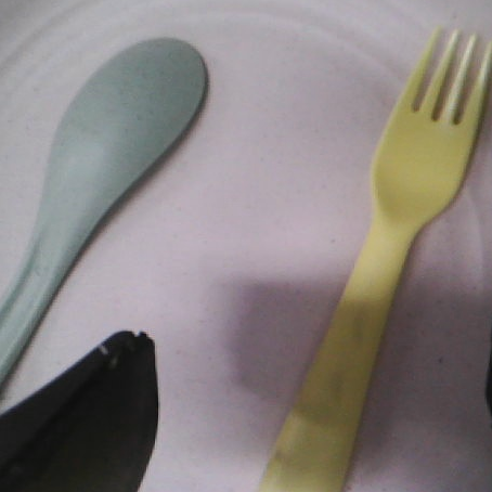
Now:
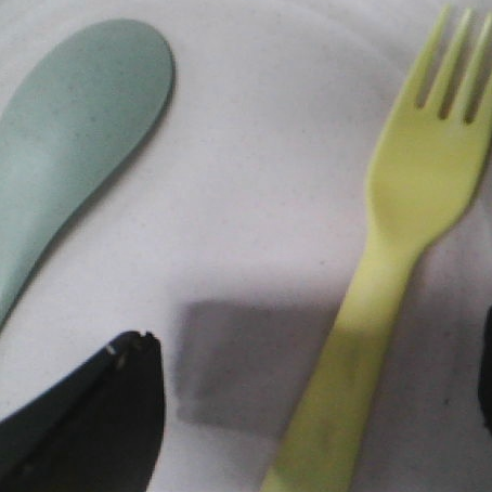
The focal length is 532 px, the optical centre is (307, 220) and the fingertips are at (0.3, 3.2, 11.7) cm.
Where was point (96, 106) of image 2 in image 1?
[142, 108]
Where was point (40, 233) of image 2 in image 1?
[91, 213]
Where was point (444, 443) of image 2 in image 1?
[439, 397]
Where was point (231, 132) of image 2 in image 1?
[255, 131]
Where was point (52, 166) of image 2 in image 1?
[104, 155]
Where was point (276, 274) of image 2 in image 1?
[294, 251]
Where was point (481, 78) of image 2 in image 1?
[467, 87]
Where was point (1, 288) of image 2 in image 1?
[56, 262]
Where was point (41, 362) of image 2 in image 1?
[88, 327]
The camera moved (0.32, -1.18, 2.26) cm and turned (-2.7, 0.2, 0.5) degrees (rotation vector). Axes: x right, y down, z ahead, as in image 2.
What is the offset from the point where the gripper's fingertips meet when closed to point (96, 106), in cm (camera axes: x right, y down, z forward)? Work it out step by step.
In image 1: (142, 108)
Lens distortion: small
Corrected for the turn = (142, 108) rotated by (2.7, -0.2, -0.5) degrees = (137, 83)
Disparity in x = 137 - 96 = 41 px
Pixels from centre = 137 - 307 = -170 px
Depth = (focal length × move right - pixels from centre × move ahead) / disparity = (532 × 0.32 - (-170) × 2.26) / 41 = (170.24 - (-384.2)) / 41 = 554.44 / 41 = 13.5 cm
Right of the camera = (x - centre x) × depth / focal length = (96 - 307) × 13.5 / 532 = -5.4 cm
Down from the camera = (y - centre y) × depth / focal length = (106 - 220) × 13.5 / 532 = -2.9 cm
Offset = (right, down, depth) - fingertips = (-5.4, -2.9, 13.5) - (0.3, 3.2, 11.7) = (-5.7, -6.1, 1.8) cm
If I closed now, would that point be between the fingertips? no
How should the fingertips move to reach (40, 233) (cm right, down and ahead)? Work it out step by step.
In image 1: (91, 213)
Lens distortion: small
Corrected for the turn = (91, 213) rotated by (2.7, -0.2, -0.5) degrees = (88, 190)
Disparity in x = 88 - 40 = 48 px
Pixels from centre = 88 - 307 = -219 px
Depth = (focal length × move right - pixels from centre × move ahead) / disparity = (532 × 0.32 - (-219) × 2.26) / 48 = (170.24 - (-494.94)) / 48 = 665.18 / 48 = 13.9 cm
Right of the camera = (x - centre x) × depth / focal length = (40 - 307) × 13.9 / 532 = -7.0 cm
Down from the camera = (y - centre y) × depth / focal length = (233 - 220) × 13.9 / 532 = 0.3 cm
Offset = (right, down, depth) - fingertips = (-7.0, 0.3, 13.9) - (0.3, 3.2, 11.7) = (-7.3, -2.9, 2.2) cm
If I closed now, would that point be between the fingertips? no
